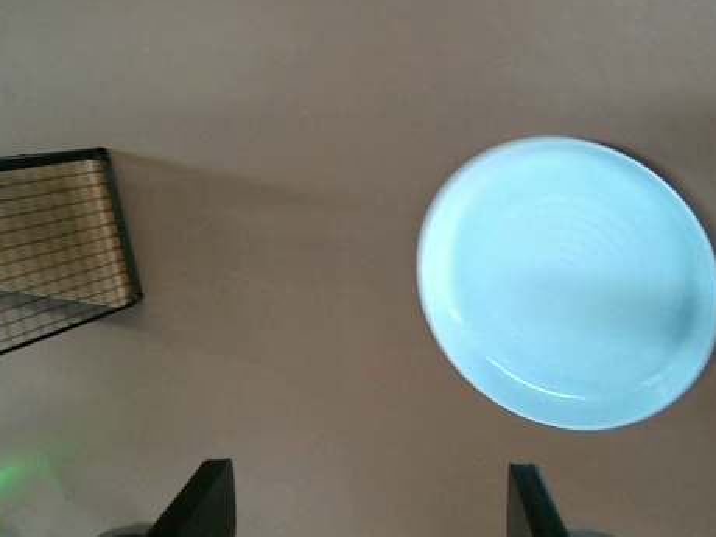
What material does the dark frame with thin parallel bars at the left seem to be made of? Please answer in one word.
Metal
Camera-to-light blue plate at x=570, y=284 range, in meters?
0.362 m
what is distance between the spot at pixel x=366, y=374 and the light blue plate at x=570, y=284
Answer in meters.
0.192 m
Can you tell how far the spot at pixel x=366, y=374 is from the camera, in meters?
0.489 m
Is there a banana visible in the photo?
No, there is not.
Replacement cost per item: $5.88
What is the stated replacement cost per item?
$5.88 per item
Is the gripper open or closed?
It is open.
If you stretched a string from the spot at pixel x=173, y=455 straight to the spot at pixel x=73, y=117, how long would it be, in meters?
0.378 m
